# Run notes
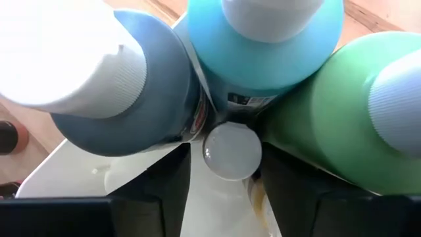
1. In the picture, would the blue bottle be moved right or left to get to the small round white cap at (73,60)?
Left.
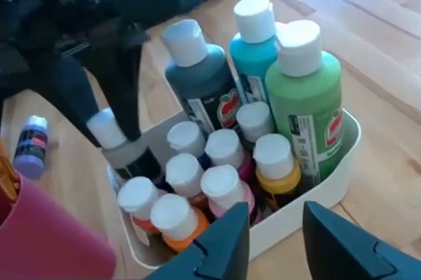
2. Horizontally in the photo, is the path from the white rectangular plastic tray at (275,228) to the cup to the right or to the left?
Left.
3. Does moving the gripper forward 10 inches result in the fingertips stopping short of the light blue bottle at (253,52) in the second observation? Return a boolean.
False
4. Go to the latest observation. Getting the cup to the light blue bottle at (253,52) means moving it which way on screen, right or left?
Right.
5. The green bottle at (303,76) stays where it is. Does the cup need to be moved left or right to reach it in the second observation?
Right.
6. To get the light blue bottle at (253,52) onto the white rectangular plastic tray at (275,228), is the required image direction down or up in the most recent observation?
Down.
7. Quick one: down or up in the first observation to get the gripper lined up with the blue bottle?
Up.
